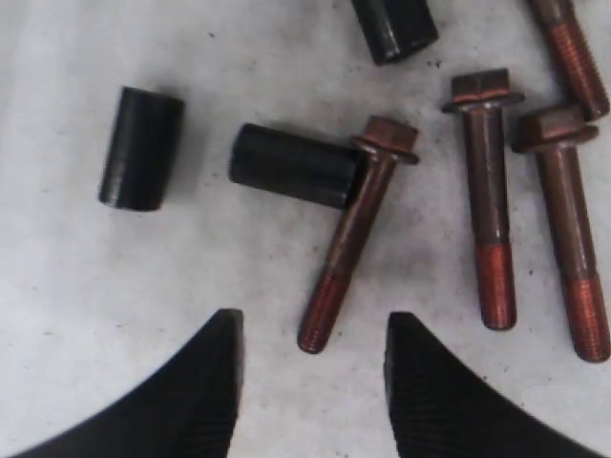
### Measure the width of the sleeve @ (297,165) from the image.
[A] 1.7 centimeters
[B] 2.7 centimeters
[A]

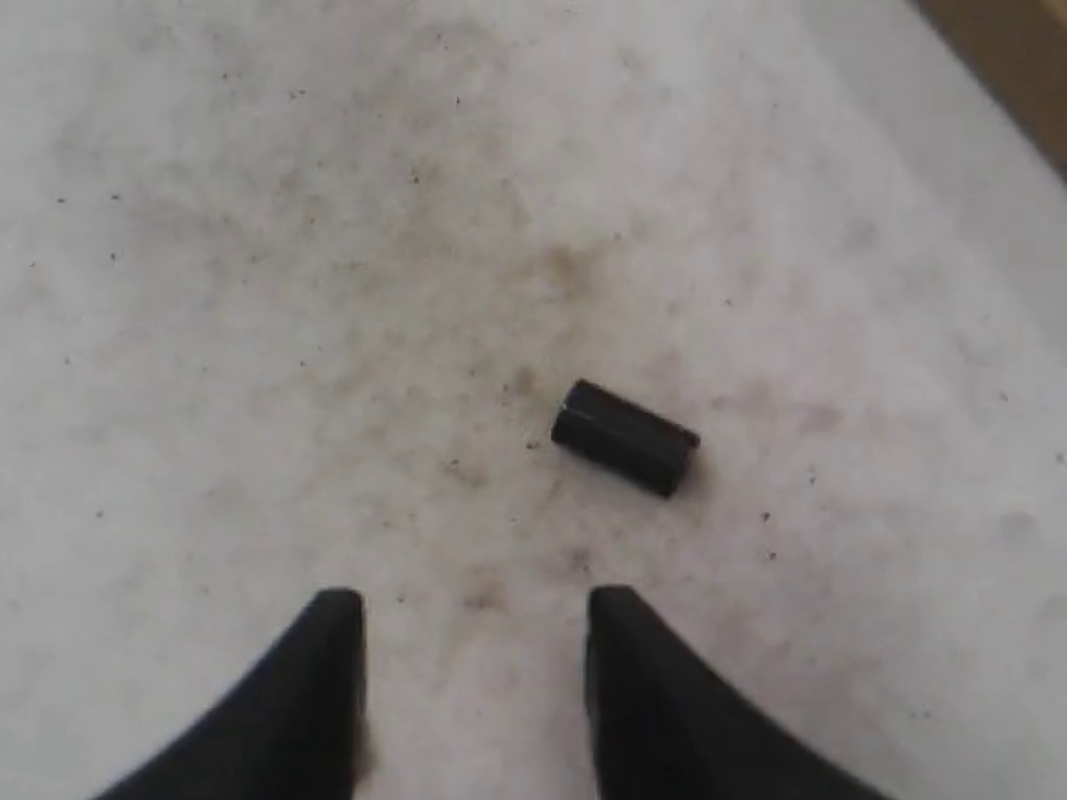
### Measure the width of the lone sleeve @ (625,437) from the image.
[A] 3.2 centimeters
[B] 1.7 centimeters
[B]

